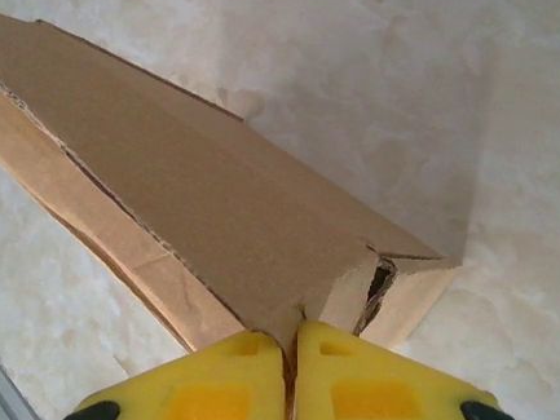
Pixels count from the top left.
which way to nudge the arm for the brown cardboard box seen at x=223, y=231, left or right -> left
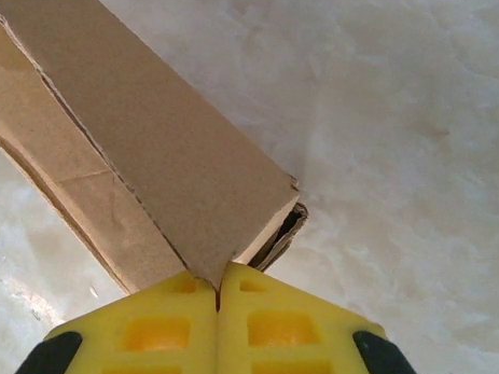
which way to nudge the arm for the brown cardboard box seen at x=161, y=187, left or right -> left
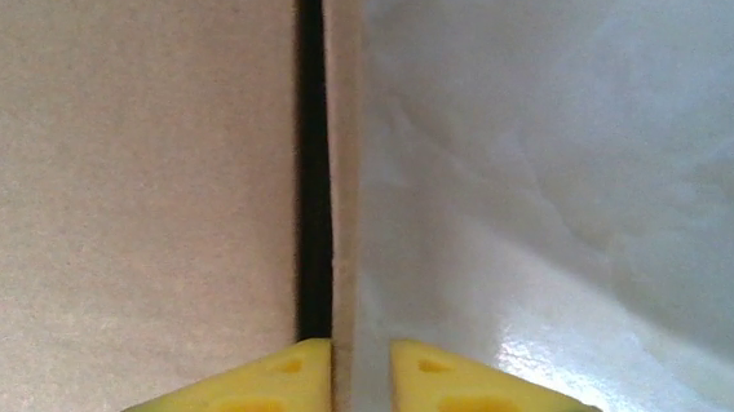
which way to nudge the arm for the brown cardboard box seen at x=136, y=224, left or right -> left
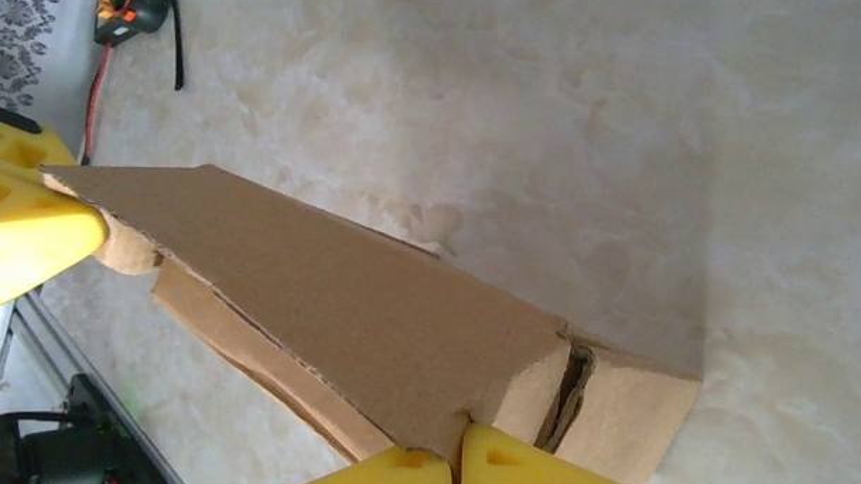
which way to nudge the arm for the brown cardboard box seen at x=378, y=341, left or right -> left
